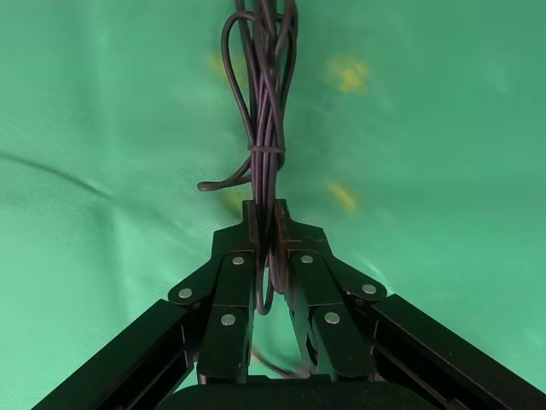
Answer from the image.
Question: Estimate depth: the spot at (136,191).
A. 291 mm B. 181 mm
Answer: B

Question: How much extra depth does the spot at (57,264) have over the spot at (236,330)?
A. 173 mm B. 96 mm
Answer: B

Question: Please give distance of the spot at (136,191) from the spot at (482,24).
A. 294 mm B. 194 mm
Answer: B

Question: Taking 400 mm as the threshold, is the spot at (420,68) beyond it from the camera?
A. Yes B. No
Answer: B

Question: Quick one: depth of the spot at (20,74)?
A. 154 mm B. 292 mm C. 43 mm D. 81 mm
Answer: A

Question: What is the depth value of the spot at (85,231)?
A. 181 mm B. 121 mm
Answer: A

